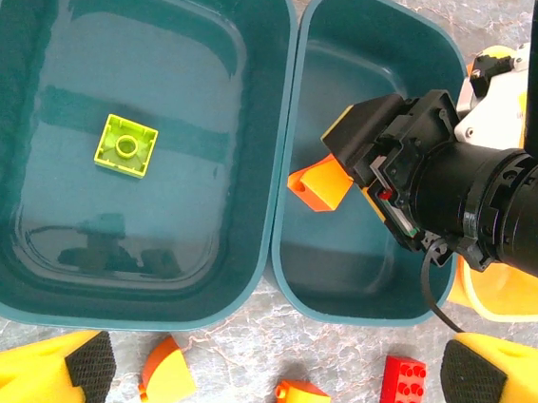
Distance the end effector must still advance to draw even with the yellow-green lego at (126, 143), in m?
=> about 0.173m
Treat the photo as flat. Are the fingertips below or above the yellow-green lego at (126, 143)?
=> below
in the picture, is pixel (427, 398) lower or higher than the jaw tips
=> lower
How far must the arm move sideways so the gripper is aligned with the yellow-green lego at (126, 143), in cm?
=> left 10.1cm
